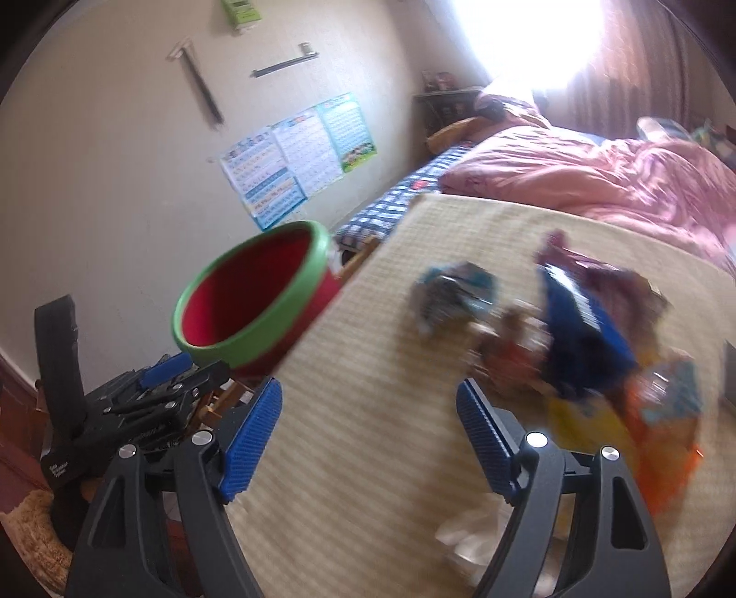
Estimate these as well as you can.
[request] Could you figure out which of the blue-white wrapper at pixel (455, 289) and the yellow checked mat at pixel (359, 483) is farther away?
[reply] blue-white wrapper
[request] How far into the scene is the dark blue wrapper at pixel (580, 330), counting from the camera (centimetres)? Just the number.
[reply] 14.1
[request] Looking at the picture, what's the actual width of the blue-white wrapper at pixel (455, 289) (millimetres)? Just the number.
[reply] 49
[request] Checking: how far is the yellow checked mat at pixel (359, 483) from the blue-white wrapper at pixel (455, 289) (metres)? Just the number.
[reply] 0.177
